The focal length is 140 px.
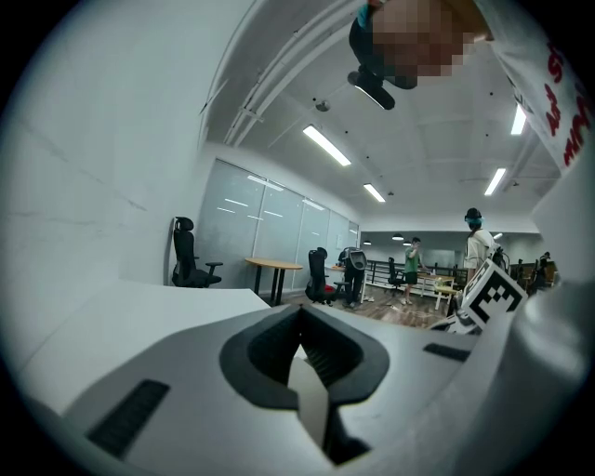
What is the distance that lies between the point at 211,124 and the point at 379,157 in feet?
12.99

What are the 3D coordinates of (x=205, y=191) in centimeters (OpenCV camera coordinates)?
(-151.8, -78.1, 201.5)

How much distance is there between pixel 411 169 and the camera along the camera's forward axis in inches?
127.31

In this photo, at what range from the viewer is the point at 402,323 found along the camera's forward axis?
1763 mm

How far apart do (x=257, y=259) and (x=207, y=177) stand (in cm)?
164.9

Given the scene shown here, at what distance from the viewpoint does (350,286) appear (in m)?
2.60

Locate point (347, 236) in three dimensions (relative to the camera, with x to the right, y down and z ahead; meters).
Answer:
(1.744, -0.089, 4.798)

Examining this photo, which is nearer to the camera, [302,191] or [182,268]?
[182,268]

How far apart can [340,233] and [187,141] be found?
4388mm

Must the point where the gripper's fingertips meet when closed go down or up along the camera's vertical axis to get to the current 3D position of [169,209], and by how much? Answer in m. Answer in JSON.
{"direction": "up", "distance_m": 0.344}

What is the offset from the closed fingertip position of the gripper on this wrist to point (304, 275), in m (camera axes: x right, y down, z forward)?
(0.160, 0.878, 3.387)

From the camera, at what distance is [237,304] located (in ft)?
1.59

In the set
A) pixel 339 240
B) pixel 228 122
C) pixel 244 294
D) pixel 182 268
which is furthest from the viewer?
pixel 339 240

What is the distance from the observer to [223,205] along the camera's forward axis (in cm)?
223.0

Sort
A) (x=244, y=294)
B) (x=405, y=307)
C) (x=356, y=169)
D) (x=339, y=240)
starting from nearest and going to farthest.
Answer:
(x=244, y=294) → (x=405, y=307) → (x=356, y=169) → (x=339, y=240)

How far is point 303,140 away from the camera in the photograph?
9.349 ft

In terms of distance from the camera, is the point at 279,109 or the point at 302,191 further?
the point at 302,191

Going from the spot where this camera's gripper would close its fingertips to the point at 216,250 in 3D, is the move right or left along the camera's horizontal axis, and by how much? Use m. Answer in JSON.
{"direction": "left", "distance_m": 1.393}

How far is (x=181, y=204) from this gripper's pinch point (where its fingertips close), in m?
2.40

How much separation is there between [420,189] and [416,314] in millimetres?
4462

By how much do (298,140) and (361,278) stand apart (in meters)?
3.32

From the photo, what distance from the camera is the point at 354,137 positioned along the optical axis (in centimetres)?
268.1

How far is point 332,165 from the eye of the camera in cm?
381.3

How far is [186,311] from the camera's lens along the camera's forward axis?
0.33 m

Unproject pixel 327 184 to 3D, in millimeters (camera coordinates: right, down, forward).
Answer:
(893, -1639, 3994)

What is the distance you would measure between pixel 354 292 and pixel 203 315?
2.83 m

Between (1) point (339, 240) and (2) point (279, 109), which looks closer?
(2) point (279, 109)
